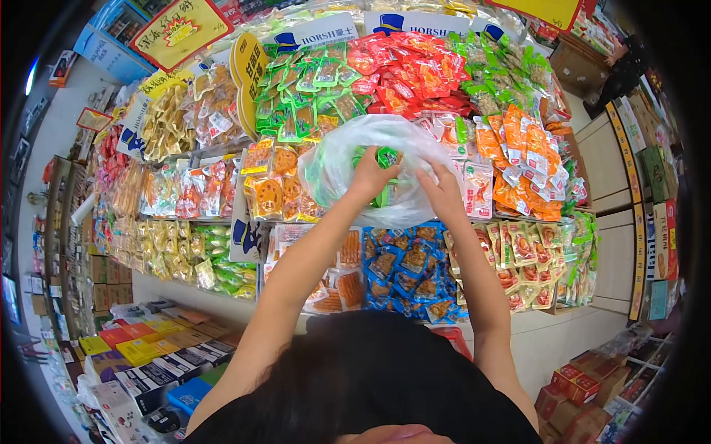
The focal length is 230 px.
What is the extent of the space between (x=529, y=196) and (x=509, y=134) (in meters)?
0.154

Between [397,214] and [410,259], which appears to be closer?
[397,214]

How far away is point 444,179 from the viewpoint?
33.4cm

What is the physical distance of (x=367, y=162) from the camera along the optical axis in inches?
15.53

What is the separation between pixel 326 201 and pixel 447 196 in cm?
23.4

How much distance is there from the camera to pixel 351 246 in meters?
0.575

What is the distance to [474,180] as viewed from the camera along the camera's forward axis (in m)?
0.453

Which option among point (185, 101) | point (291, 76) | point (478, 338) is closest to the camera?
point (478, 338)

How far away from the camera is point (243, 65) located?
0.420 m

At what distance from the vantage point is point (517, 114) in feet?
1.256

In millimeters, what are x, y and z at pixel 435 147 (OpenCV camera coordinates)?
(144, -129, 331)

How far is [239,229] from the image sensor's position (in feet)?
1.756

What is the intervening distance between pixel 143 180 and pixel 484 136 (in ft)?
3.964

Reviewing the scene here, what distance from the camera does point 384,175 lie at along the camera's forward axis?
397mm

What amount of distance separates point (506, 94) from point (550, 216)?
32.3 centimetres

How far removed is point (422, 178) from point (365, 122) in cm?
14.3

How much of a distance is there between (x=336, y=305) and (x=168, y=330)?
145.7cm

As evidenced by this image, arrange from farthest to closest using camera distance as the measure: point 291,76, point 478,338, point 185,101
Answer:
point 185,101
point 291,76
point 478,338

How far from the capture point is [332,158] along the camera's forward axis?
0.414 metres

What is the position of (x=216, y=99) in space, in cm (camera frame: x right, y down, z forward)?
(-38.4, -38.0, 51.6)

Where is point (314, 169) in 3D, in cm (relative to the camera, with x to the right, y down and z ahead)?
(-6.5, -11.8, 45.1)
